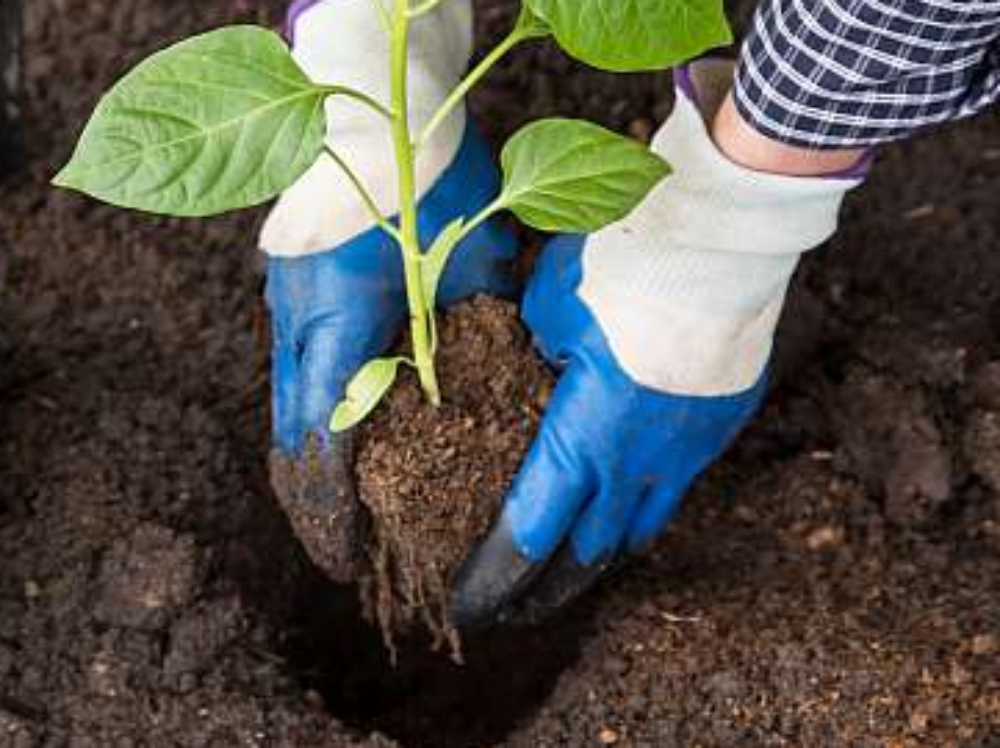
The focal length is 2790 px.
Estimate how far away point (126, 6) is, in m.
1.126
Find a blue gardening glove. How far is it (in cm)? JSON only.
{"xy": [350, 250], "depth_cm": 94.2}
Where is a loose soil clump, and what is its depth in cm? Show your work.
Position in the image: (447, 464)
Opposite edges: (386, 635), (502, 303)
Size in pixels = √((502 - 386)² + (635 - 303)²) = 352 px
Actual size ≈ 11.6 cm
Depth = focal length · actual size / size in pixels = 2790 · 11.6 / 352 = 91.9 cm
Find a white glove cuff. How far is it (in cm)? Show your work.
Position in the image: (704, 256)
Opposite edges: (663, 389), (729, 62)
Size in pixels = √((729 - 663)² + (389 - 62)²) = 334 px
Actual size ≈ 11.0 cm
Depth = focal length · actual size / size in pixels = 2790 · 11.0 / 334 = 91.9 cm
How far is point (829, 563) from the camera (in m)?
0.959
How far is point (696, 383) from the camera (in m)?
0.922
